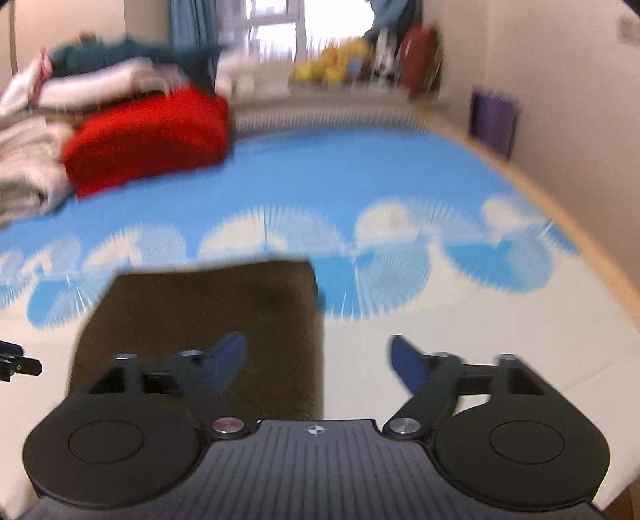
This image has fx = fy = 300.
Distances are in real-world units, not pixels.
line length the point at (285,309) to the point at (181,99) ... 85.0 cm
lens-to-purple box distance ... 98.3 cm
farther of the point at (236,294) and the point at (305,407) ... The point at (236,294)
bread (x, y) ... Not in the image
